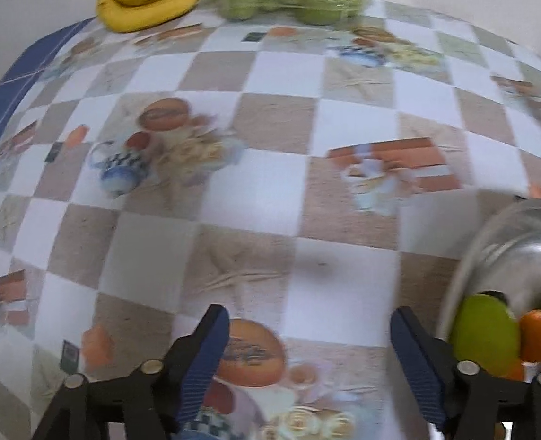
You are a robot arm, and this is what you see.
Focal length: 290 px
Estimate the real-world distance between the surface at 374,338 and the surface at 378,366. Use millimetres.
I'd say 18 millimetres.
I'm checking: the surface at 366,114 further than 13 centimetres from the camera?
Yes
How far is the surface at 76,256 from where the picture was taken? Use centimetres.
19.3 centimetres or so.
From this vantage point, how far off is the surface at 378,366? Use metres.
Somewhere near 0.148 metres.
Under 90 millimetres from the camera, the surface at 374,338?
No
